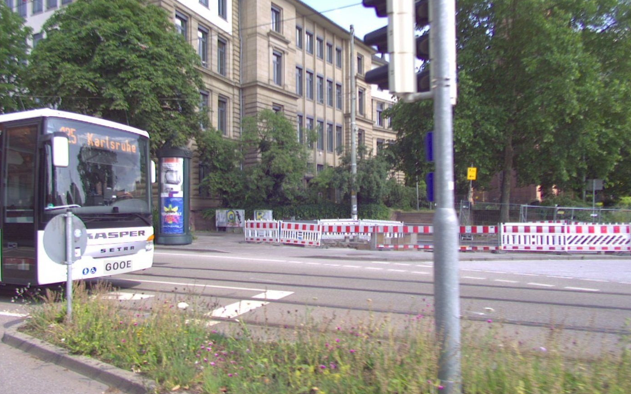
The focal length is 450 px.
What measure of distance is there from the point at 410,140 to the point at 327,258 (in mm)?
20438

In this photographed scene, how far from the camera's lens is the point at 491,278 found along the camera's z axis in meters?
9.80

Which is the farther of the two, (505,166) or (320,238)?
(505,166)

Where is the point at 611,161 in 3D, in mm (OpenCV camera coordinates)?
(20061, -2300, 32228)

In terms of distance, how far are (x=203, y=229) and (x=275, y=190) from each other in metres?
5.59

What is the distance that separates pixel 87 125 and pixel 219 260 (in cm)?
704

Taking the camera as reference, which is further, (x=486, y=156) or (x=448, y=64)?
(x=486, y=156)

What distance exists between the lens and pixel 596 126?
2922 centimetres

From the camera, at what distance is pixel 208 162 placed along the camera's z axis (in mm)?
29794

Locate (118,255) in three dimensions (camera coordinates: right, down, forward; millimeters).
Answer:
(-3518, 1016, 7802)

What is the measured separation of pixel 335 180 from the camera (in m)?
26.2

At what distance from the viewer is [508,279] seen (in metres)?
9.63

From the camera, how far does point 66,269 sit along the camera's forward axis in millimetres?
7001

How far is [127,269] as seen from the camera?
316 inches

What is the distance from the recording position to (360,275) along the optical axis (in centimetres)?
1013

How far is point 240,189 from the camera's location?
29.4m

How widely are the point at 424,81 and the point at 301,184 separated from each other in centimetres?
2544

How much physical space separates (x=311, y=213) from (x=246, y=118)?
8.12 metres

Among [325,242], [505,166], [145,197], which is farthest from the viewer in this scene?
[505,166]

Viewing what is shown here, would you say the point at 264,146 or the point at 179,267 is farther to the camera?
the point at 264,146

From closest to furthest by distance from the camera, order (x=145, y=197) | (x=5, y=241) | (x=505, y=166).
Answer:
(x=5, y=241)
(x=145, y=197)
(x=505, y=166)

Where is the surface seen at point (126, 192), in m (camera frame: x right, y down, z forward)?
(-3.99, -0.10, 9.30)

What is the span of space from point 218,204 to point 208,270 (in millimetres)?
22887
